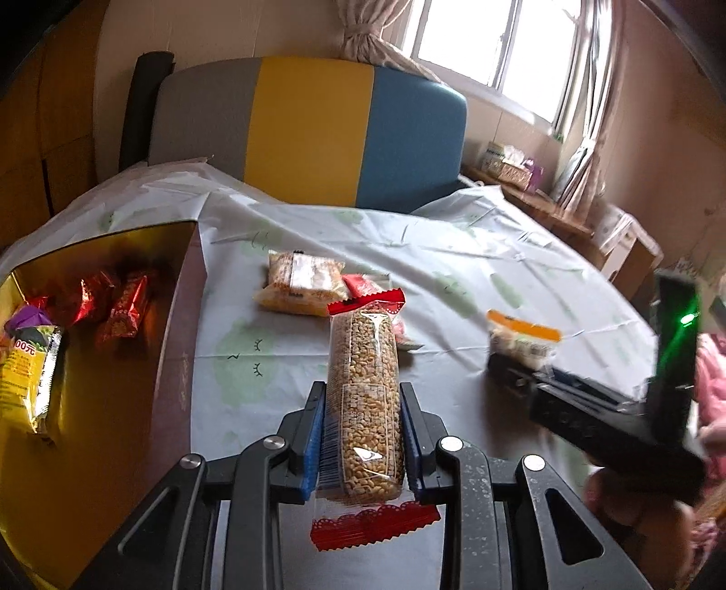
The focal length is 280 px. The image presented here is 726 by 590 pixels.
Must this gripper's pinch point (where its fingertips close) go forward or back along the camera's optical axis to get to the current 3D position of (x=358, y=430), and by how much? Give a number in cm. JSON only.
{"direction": "back", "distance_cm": 4.2}

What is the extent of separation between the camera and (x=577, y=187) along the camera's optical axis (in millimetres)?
1093

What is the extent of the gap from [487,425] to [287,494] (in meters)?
0.155

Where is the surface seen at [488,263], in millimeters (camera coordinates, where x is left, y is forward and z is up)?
(-183, 362, 75)

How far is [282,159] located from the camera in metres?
0.751

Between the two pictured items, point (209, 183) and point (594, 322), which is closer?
point (594, 322)

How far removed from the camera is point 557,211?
3.143ft

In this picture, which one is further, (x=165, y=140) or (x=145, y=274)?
(x=165, y=140)

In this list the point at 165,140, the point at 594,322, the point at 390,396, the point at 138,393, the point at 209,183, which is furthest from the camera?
the point at 165,140

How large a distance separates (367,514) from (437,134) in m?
1.039

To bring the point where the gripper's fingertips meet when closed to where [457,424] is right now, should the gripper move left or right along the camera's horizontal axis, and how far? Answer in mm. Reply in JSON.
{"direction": "right", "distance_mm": 65}

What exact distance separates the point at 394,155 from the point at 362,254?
2.300ft

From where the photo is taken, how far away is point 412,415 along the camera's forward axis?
91 mm

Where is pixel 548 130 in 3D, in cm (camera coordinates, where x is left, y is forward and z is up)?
(-114.2, 109.8, 112.8)

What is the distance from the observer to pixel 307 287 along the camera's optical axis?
0.201 meters

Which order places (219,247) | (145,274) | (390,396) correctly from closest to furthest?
(390,396) < (145,274) < (219,247)

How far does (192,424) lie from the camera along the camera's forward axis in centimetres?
12.8

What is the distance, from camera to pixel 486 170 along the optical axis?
1.065m

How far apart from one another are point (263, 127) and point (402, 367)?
0.855 metres

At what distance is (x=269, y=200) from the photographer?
2.252ft

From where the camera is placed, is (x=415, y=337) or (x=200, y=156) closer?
(x=415, y=337)

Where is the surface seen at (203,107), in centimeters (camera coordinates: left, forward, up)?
(50.1, 59.2, 66.8)

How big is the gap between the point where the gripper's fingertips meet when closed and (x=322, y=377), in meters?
0.051

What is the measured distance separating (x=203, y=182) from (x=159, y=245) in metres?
0.318

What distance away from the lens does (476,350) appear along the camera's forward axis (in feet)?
0.744

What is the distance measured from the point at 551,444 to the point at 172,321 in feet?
0.867

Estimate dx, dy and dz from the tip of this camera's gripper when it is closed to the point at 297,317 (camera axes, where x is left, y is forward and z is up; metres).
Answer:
(0.047, 0.079, 0.034)
